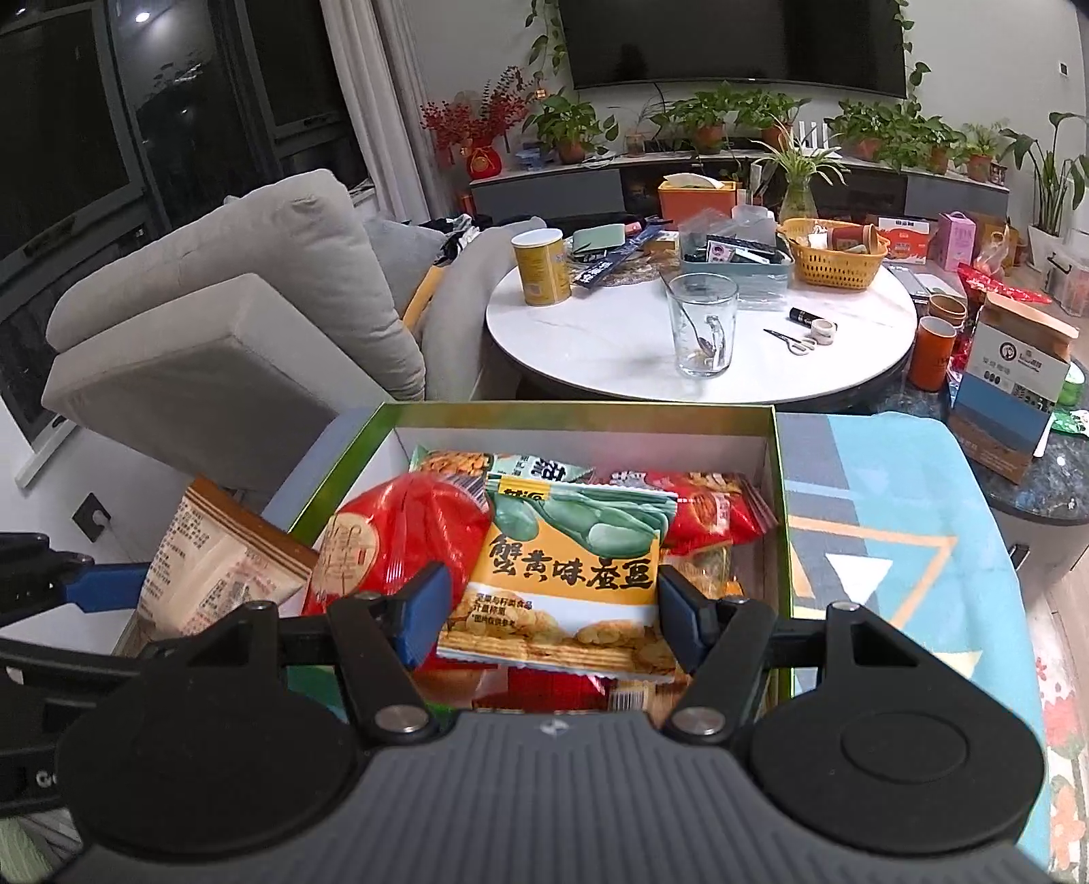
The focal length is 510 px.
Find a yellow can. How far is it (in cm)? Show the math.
Location: (542, 267)
Opposite edges: (519, 273), (566, 262)
Apparent span = √((566 − 519)² + (273 − 262)²) = 48 px
Actual span ≈ 8.0 cm
Distance from the camera = focal length × actual span ÷ apparent span = 510 × 8.0 ÷ 48 = 85.0 cm
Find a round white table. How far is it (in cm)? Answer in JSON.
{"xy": [613, 354], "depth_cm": 67.3}
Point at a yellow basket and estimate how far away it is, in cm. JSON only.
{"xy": [834, 262], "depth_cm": 69.2}
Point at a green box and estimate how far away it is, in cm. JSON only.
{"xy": [783, 517], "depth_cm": 22.1}
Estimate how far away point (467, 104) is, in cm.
191.1
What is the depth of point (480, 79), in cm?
184.2
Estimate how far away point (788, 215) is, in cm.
89.6
